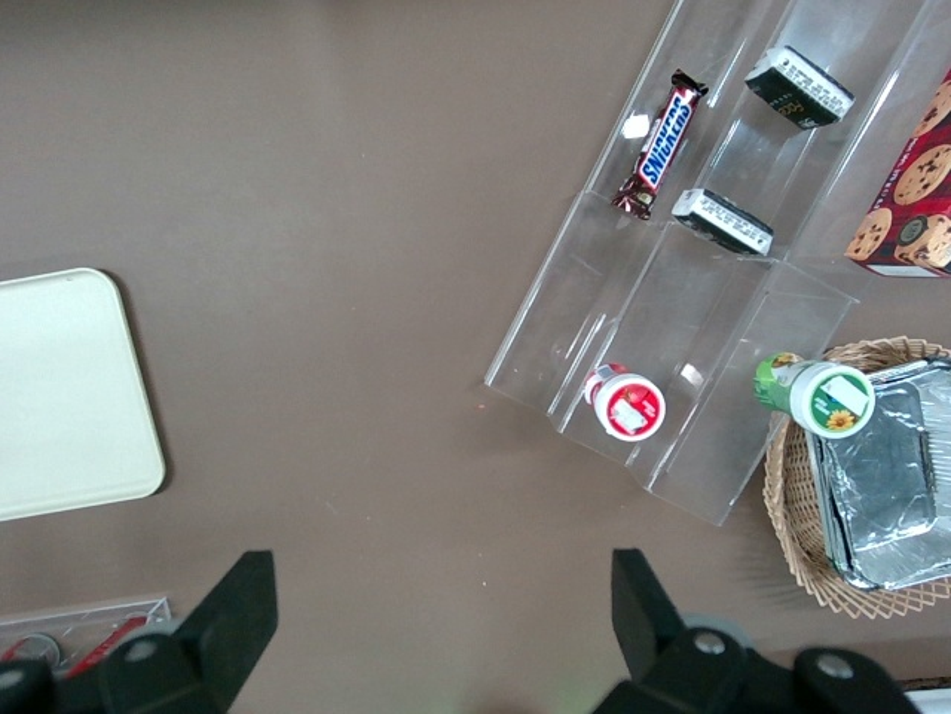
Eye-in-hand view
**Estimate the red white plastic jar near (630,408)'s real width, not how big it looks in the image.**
around 0.045 m

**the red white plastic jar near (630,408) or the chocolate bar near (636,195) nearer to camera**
the red white plastic jar

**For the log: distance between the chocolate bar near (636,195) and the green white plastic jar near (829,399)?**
around 0.236 m

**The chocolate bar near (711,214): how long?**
around 0.086 m

